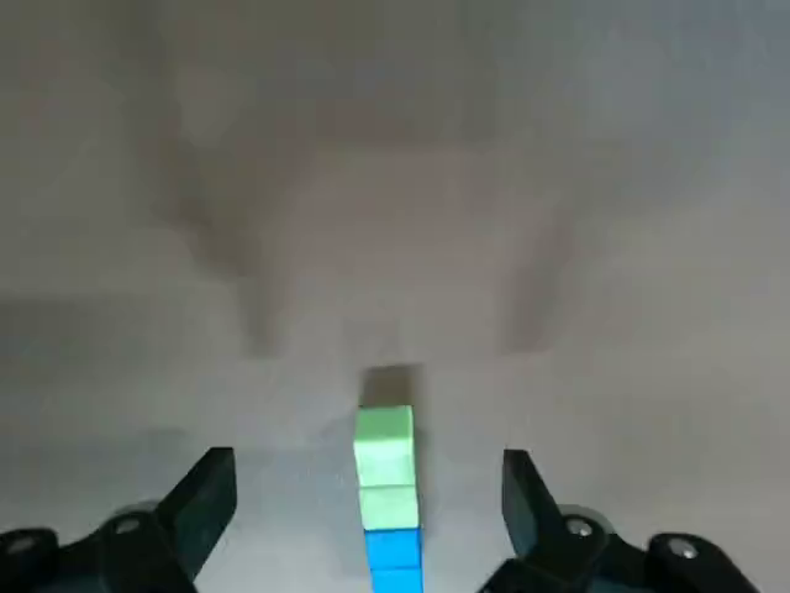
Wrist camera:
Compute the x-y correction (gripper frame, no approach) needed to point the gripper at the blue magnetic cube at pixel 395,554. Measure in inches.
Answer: Move 0.3 inches right and 1.8 inches down.
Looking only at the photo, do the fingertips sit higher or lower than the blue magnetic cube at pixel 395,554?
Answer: The fingertips are higher in the photo.
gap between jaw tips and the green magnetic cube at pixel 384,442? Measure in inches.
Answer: The gap is 0.3 inches.
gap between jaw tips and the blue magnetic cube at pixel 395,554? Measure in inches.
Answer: The gap is 1.9 inches.
